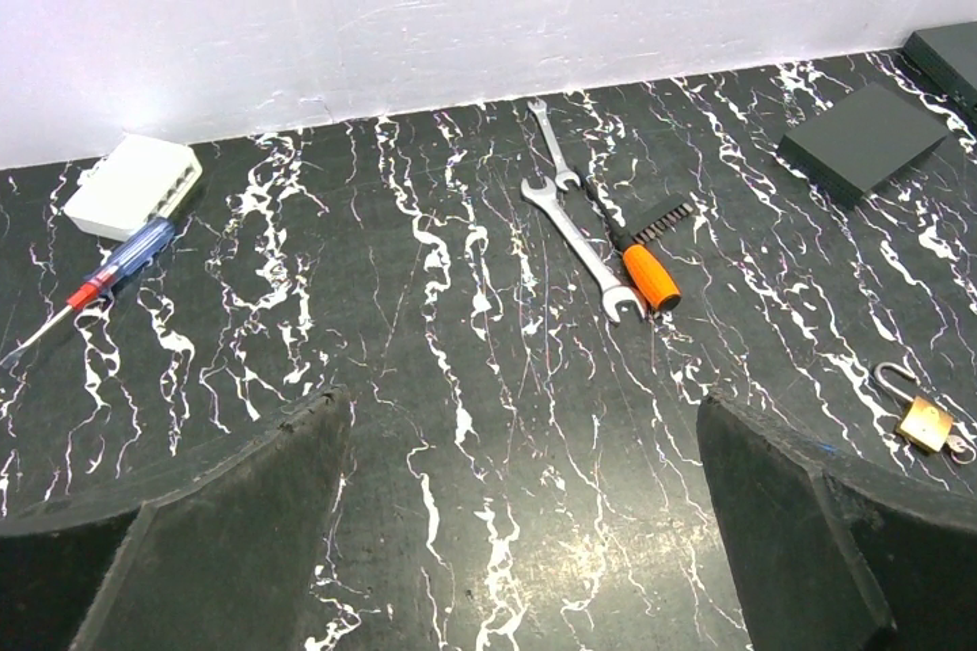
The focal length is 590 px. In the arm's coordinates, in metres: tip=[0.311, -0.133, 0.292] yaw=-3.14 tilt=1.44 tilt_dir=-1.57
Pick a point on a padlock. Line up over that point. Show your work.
Padlock: at (927, 423)
Where the gripper would land: (500, 584)
Error right in the image ≈ 0.324 m
Error up in the image ≈ 0.116 m
Image right, in the arm's axes = (cos(yaw), sin(yaw)) = (cos(-3.14), sin(-3.14)) = (-1.000, -0.002)
Image up, in the arm's axes = (-sin(yaw), cos(yaw)) = (0.002, -1.000)
Move = error right · image right + error up · image up = 0.324 · (-1.000, -0.002) + 0.116 · (0.002, -1.000) = (-0.324, -0.117) m
Goal = tip + move = (0.311, -0.133) + (-0.324, -0.117) = (-0.013, -0.250) m
Length of the move = √((-0.324)² + (-0.117)²) = 0.344 m
Lined up already (within 0.02 m)? 0.344 ≥ 0.02, so no
